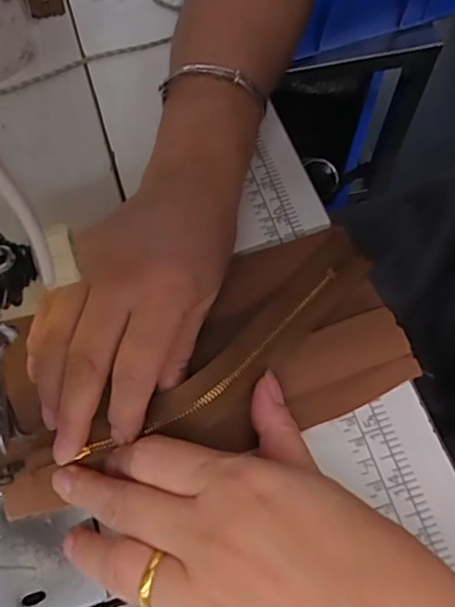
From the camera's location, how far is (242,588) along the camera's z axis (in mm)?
194

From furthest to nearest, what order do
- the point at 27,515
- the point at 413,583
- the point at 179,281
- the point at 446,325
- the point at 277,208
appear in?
the point at 446,325
the point at 277,208
the point at 27,515
the point at 179,281
the point at 413,583

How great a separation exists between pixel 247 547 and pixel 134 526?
47mm

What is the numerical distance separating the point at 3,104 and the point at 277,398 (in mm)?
270

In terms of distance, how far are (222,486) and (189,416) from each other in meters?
0.056

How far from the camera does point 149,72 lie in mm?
369

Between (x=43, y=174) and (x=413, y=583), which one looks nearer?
(x=413, y=583)

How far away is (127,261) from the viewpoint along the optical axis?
0.771 ft

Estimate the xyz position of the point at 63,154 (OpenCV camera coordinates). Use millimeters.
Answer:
(-106, -96, 335)

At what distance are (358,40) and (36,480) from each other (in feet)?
2.249

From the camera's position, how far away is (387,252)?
0.489m

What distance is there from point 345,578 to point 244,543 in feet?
0.116

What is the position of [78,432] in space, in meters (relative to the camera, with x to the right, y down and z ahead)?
(-0.069, 0.059, 0.250)

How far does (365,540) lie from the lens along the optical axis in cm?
20.5

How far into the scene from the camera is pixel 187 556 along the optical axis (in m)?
0.203

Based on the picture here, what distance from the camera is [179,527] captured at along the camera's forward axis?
8.24 inches

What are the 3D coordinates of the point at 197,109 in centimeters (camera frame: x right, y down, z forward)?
(-1.6, -10.6, 28.5)

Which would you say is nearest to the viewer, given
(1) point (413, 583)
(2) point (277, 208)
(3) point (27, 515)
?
(1) point (413, 583)

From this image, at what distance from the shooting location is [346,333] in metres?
0.280

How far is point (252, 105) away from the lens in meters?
0.299

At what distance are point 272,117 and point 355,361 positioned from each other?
16.3cm

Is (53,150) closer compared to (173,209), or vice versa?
(173,209)

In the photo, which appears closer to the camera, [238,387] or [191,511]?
[191,511]
